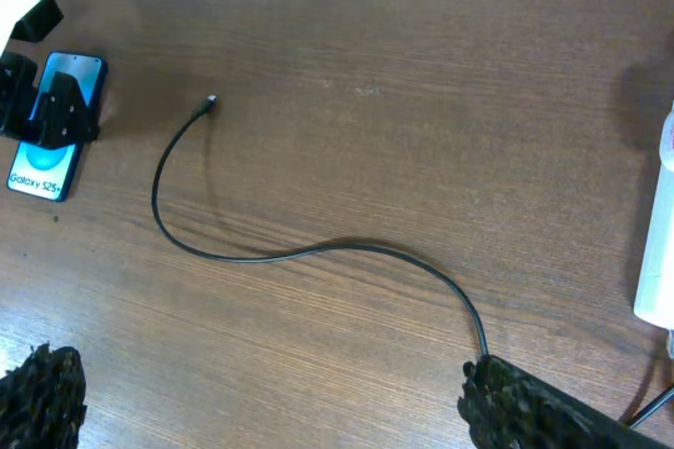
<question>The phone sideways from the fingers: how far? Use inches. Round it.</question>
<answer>left by 10</answer>
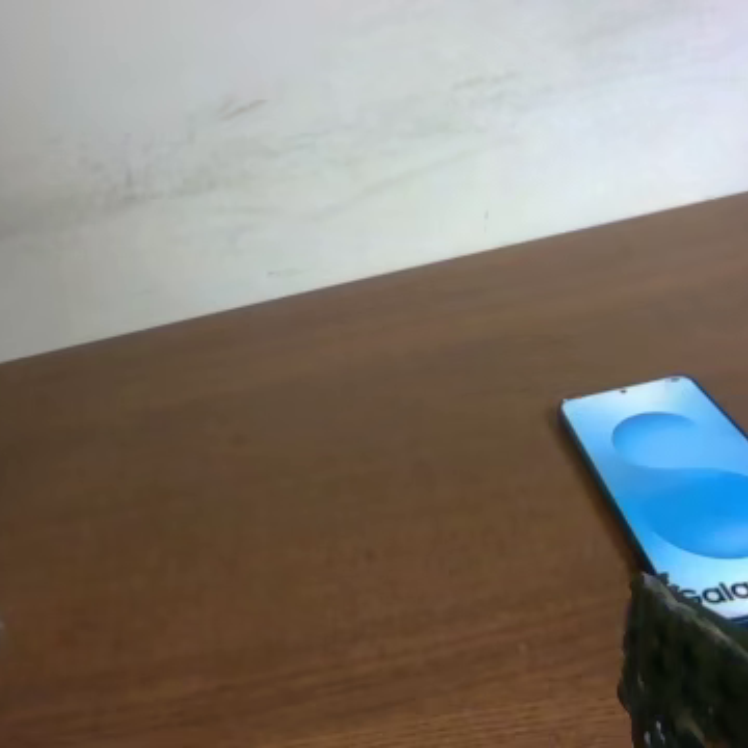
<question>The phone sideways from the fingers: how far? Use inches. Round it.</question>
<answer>right by 7</answer>
